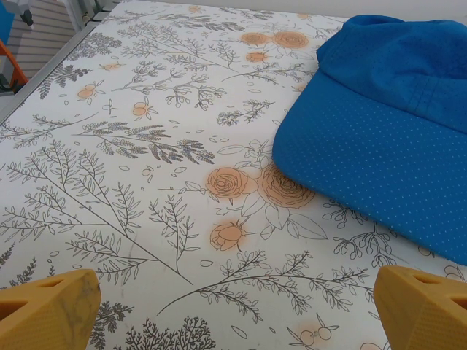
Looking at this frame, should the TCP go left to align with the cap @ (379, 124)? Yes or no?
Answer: No.
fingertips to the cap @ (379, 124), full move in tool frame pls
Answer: Right 3.6 inches; up 0.9 inches; forward 4.3 inches.
